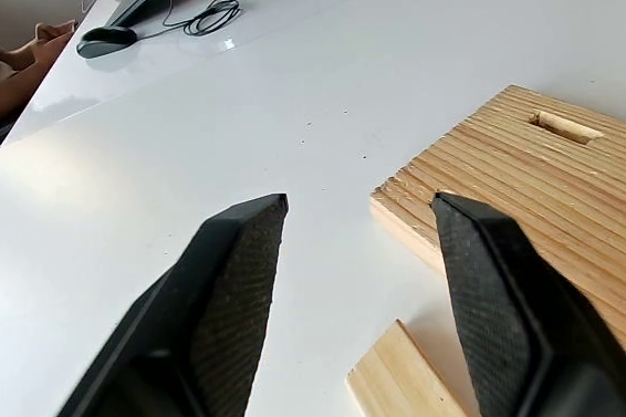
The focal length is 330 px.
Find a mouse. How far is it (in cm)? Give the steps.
Pixel: (102, 41)
Edge pixels: (76, 48), (134, 31)
Size in pixels = √((134 − 76)² + (48 − 31)²) = 60 px
True size ≈ 11.3 cm
Depth = focal length × true size / size in pixels = 330 × 11.3 / 60 = 62.2 cm
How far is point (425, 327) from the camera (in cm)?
17.3
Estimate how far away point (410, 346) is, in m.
0.153
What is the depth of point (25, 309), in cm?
25.3
